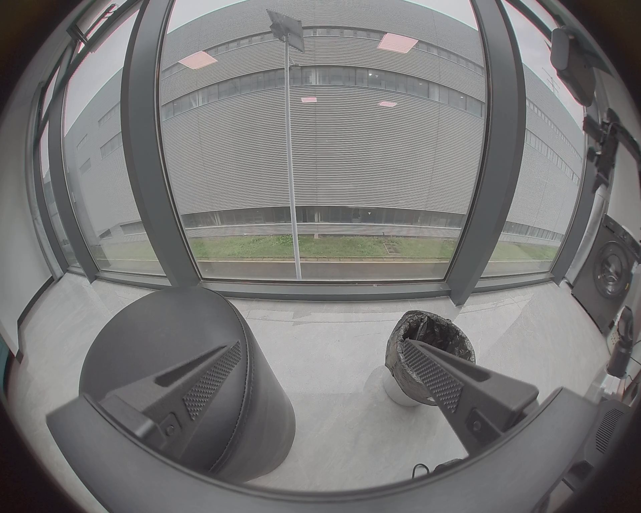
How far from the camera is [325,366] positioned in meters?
0.560

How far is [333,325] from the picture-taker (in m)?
0.718

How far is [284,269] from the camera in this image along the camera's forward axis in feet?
2.791

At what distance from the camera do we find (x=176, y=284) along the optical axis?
0.707 metres

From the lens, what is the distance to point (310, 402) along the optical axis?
1.479 ft

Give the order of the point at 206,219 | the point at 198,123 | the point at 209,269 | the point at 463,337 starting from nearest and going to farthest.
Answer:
1. the point at 463,337
2. the point at 198,123
3. the point at 206,219
4. the point at 209,269

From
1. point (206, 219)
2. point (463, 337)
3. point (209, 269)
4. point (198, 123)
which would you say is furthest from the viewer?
point (209, 269)

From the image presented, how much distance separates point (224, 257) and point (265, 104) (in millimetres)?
714

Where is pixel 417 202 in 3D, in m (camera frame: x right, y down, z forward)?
(0.409, -0.235, 0.658)

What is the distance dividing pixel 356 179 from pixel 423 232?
404 millimetres

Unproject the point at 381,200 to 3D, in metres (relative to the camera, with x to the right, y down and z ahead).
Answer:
(0.249, -0.231, 0.664)

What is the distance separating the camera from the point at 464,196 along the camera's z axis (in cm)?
62.4

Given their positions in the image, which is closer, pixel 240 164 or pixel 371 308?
pixel 240 164

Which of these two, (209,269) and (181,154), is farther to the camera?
(209,269)

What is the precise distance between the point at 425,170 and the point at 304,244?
1.969 ft

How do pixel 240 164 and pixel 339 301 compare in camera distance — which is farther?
pixel 339 301

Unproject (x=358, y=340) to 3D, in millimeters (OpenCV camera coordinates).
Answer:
(153, 335, 651)

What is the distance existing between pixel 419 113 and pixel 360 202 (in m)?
0.426

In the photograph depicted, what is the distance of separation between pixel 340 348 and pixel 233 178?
2.624 feet

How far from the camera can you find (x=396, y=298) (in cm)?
82.6

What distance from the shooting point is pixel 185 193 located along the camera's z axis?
2.108ft

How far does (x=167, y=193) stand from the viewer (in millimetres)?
601

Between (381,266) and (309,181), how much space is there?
1.700 ft
